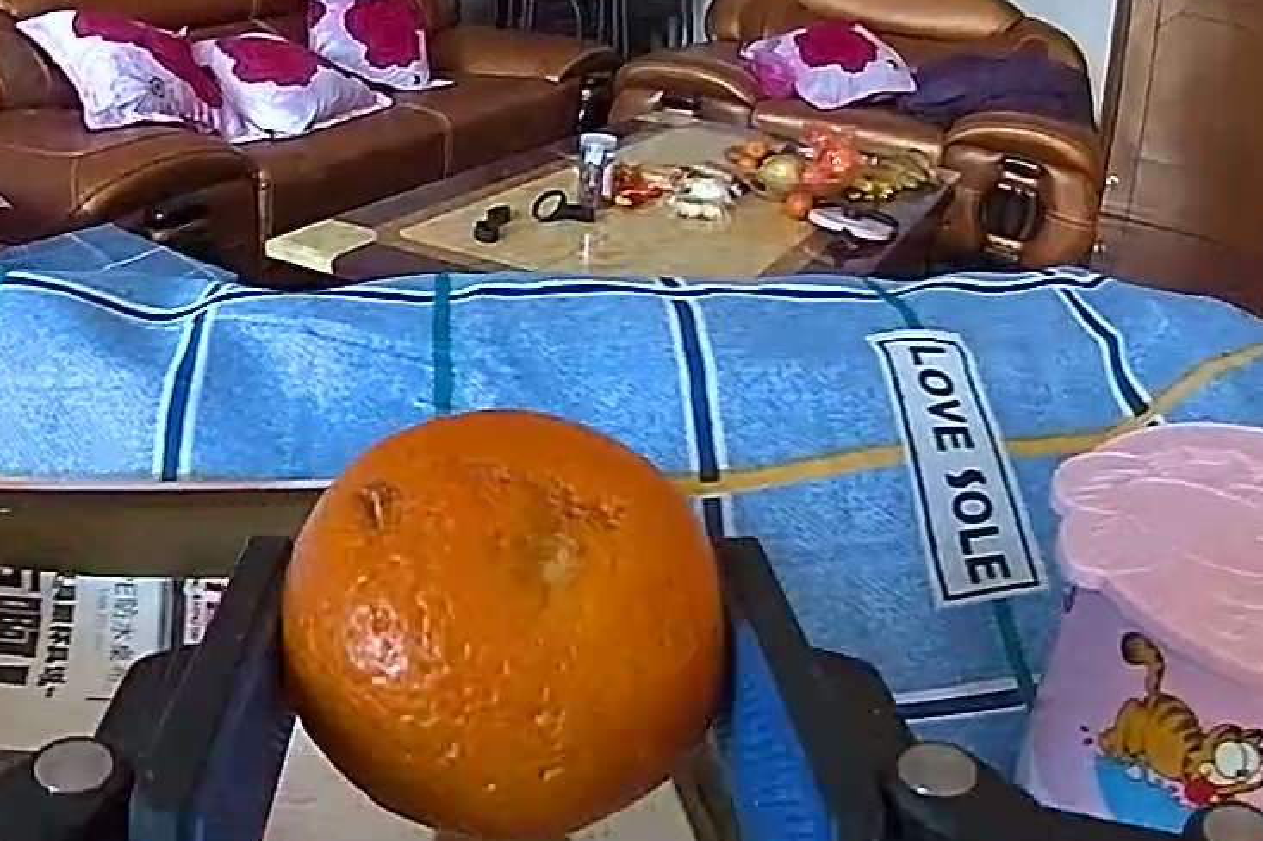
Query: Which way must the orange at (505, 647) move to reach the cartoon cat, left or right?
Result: right
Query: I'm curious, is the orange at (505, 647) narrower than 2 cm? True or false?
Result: False
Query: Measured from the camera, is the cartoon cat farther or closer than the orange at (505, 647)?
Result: farther
